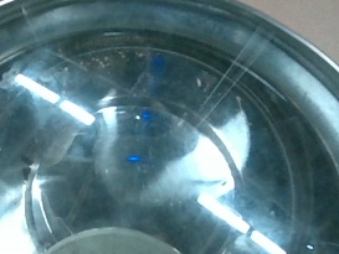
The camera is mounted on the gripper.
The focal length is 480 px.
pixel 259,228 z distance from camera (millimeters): 252
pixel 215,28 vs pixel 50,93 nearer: pixel 215,28
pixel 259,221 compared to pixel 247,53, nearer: pixel 247,53
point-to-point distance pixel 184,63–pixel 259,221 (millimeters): 93
